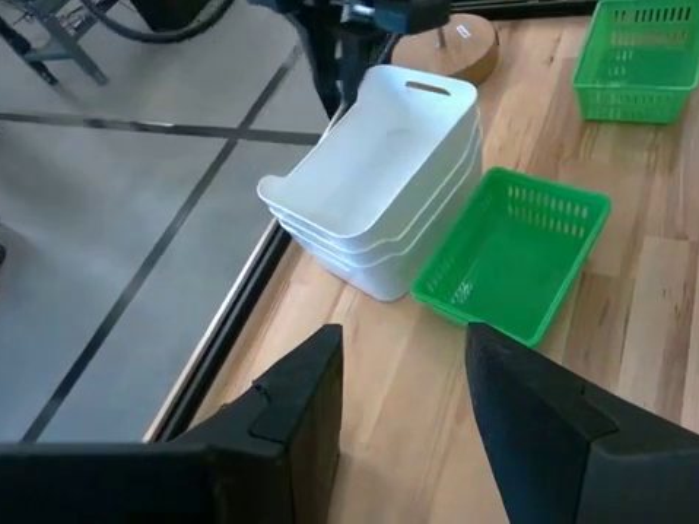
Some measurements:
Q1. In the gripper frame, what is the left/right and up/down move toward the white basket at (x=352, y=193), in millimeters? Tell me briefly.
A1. Move 26 millimeters to the left and 38 millimeters down.

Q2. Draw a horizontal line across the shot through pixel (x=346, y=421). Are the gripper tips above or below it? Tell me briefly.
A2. The gripper tips appear above pixel (x=346, y=421) in the shot.

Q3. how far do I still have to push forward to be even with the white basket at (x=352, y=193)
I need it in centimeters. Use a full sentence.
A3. Along the gripper's pointing direction, the white basket at (x=352, y=193) lies ahead of the fingertips by 36.9 centimeters.

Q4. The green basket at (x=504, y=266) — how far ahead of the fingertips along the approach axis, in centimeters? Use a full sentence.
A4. The fingertips would draw level with the green basket at (x=504, y=266) after a forward move of 33.4 centimeters.

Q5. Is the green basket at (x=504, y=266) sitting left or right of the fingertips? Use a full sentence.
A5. To reach the green basket at (x=504, y=266), the hand has to go right.

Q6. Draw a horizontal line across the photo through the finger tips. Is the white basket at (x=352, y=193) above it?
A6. Yes.

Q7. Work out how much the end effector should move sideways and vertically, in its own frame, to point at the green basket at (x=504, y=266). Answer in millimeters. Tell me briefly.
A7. It's 121 millimeters to the right and 102 millimeters down.

